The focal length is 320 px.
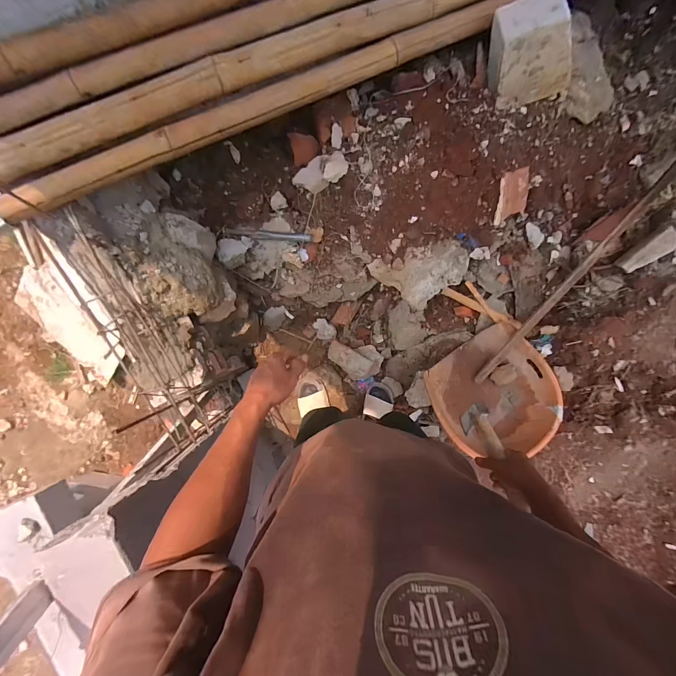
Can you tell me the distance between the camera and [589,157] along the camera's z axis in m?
0.96

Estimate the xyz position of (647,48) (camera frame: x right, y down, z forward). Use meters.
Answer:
(1.018, -0.953, 1.037)

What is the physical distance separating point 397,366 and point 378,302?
26.8 cm

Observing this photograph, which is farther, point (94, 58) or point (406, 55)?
point (406, 55)

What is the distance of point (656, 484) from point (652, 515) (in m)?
0.10

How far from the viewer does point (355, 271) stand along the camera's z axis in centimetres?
105.2

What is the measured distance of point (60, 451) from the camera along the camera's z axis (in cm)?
146.6

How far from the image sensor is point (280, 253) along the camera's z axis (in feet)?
3.40

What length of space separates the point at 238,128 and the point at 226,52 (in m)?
0.13

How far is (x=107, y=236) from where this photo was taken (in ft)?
2.62

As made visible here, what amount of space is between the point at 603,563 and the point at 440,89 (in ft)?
3.29

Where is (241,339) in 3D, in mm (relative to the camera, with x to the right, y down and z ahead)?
(-363, 5, 1188)

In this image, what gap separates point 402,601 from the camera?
20.5 centimetres

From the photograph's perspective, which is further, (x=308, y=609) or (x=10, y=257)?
(x=10, y=257)

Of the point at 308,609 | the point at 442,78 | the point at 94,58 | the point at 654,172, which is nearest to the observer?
the point at 308,609

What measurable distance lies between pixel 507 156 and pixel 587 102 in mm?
261

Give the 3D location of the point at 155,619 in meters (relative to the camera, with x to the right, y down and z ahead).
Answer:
(-0.129, 0.198, 0.222)

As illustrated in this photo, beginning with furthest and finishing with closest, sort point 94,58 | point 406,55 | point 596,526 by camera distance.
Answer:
point 596,526 > point 406,55 > point 94,58

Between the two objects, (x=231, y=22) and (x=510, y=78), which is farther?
(x=510, y=78)

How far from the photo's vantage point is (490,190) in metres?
0.89

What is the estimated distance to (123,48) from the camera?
595 mm

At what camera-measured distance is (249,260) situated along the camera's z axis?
1080 millimetres

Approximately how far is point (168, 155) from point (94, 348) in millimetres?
1085
